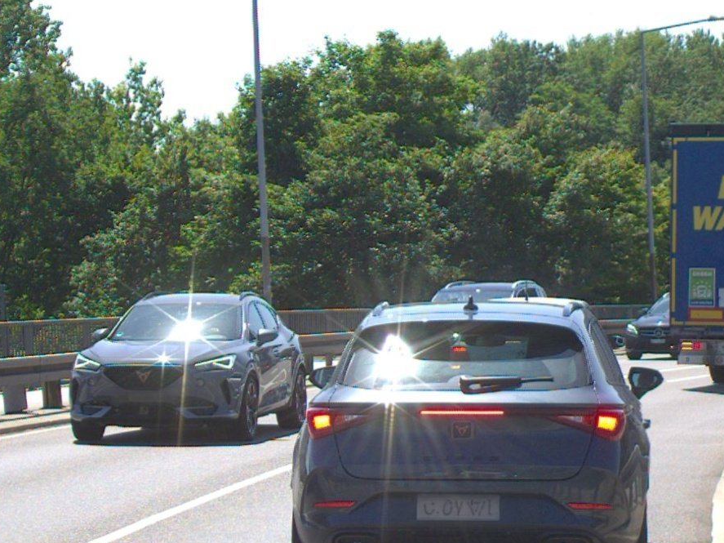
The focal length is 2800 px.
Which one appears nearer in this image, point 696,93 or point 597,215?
point 696,93

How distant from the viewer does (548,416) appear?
41.1ft

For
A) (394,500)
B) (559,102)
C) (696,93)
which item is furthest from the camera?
(559,102)

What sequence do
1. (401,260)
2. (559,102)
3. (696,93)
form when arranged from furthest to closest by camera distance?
(559,102)
(401,260)
(696,93)

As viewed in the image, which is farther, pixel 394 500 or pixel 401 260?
pixel 401 260

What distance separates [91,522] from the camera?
60.4 ft

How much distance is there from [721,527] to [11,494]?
19.0 ft

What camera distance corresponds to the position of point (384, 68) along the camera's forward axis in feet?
262

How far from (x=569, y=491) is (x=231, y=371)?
15.7 m

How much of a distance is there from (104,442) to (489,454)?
15.7 m

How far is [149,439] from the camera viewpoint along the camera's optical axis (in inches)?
1096

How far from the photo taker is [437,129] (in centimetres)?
7819

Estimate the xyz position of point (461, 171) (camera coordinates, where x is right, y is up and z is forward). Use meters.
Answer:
(2.77, 2.77, 77.89)

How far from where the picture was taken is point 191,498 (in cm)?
2008

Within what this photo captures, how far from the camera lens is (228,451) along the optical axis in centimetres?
2611

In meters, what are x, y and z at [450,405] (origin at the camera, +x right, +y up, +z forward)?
(0.40, -0.60, 12.55)

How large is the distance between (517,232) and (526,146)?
253cm

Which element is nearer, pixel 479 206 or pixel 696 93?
pixel 696 93

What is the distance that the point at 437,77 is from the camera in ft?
258

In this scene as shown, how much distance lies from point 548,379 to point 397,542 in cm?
101

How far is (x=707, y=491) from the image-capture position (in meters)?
21.0

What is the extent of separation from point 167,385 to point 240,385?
73 cm

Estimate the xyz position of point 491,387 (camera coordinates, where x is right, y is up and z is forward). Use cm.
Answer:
(59, -52, 1268)
